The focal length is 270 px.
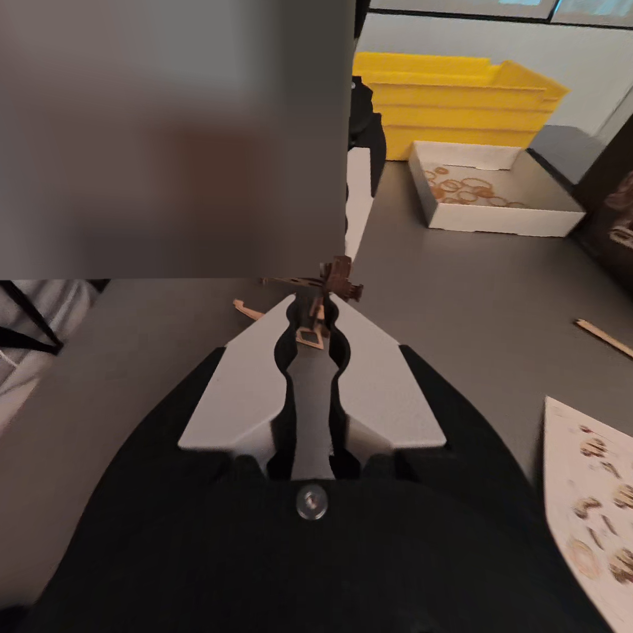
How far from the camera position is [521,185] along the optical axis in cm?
40.1

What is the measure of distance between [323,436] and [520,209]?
1.073 ft

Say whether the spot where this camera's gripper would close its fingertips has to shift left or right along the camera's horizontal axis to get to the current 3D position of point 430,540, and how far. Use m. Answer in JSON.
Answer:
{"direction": "right", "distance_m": 0.021}

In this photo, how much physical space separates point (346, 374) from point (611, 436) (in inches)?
9.02

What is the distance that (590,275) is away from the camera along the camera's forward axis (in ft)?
0.94

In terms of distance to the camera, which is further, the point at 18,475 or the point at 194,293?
the point at 194,293

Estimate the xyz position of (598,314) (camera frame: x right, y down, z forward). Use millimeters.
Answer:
(269, -2, 253)

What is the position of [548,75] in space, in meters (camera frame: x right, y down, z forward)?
(1.863, -1.940, 2.134)

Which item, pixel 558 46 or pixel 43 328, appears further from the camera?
pixel 558 46

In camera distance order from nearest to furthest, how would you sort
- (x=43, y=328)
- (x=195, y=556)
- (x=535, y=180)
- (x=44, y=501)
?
(x=195, y=556)
(x=44, y=501)
(x=43, y=328)
(x=535, y=180)

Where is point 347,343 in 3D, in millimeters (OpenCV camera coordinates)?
(11, 10, 96)

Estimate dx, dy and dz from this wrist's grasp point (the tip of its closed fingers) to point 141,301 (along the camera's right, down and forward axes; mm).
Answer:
(-160, -1, 93)

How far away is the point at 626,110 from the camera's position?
2221 millimetres

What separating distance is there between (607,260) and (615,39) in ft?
10.60

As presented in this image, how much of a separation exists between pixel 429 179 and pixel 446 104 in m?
0.10

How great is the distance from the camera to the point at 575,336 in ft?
0.78

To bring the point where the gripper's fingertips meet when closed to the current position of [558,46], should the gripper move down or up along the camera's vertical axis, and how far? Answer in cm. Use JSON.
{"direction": "up", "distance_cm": 203.1}

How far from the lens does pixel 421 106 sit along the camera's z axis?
378mm

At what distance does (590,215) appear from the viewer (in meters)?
0.30

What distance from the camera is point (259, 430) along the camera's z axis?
6.7 cm

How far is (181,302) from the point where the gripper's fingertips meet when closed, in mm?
155

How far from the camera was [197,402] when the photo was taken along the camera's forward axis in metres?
0.07

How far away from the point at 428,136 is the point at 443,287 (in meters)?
0.29

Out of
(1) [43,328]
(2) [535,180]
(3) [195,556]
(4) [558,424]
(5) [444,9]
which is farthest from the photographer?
(5) [444,9]

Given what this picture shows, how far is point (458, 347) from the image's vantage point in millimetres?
227

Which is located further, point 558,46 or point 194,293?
point 558,46

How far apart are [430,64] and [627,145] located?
38.1 centimetres
